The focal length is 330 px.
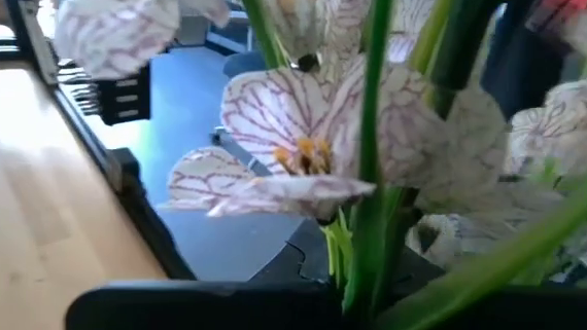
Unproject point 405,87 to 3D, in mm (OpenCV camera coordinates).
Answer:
(24, -16, 69)

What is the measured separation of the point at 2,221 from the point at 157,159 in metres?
1.761

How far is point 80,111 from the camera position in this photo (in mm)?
593

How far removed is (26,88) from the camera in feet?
2.003

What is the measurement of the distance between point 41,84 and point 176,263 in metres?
0.483

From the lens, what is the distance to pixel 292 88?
0.076 m

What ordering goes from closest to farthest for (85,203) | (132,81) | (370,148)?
1. (370,148)
2. (85,203)
3. (132,81)

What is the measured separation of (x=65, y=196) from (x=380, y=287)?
503 mm

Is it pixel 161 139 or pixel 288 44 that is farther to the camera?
pixel 161 139

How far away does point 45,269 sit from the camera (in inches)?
14.42

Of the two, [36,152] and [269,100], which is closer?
[269,100]

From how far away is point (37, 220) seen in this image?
0.411m

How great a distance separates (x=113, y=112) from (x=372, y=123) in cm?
94.5

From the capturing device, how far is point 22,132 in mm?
521

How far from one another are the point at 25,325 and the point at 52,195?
0.582 feet

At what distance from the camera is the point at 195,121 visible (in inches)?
98.73

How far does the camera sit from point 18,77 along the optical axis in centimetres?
63.2

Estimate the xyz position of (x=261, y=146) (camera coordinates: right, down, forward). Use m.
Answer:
(-0.008, -0.004, 0.081)

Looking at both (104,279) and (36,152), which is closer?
(104,279)

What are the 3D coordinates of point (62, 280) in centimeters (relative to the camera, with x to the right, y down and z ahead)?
(-25.0, 12.5, 36.2)

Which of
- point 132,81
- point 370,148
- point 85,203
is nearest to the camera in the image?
point 370,148

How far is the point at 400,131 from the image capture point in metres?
0.068

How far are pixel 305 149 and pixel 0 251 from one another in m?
0.448
